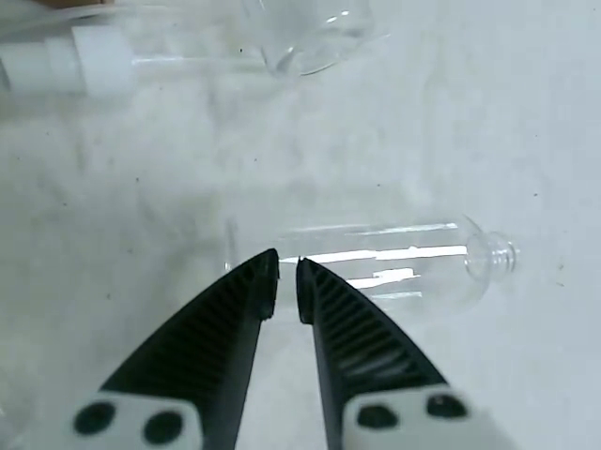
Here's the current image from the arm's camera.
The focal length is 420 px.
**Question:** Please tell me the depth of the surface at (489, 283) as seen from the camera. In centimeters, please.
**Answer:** 19.9 centimeters

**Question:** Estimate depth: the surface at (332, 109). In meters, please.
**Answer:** 0.184 meters

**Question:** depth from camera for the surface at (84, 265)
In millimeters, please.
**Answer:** 159 millimeters

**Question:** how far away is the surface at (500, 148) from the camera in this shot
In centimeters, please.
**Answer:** 20.6 centimeters

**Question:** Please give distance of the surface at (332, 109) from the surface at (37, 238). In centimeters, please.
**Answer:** 12.6 centimeters

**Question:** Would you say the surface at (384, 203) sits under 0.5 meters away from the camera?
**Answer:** Yes

